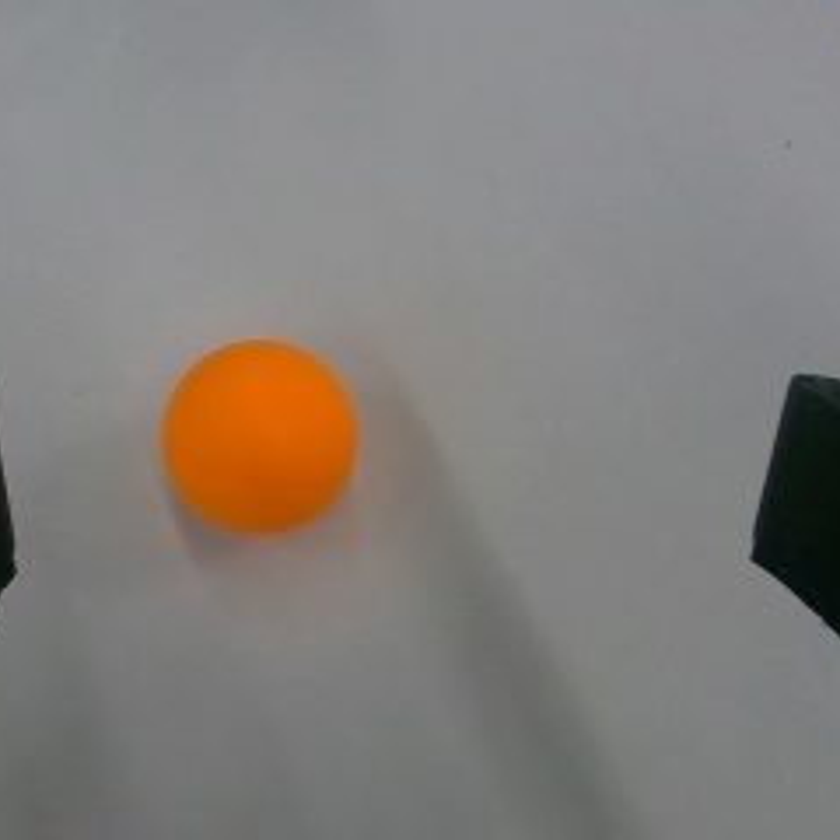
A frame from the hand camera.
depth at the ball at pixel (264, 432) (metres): 0.142
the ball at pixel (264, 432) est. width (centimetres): 3.9
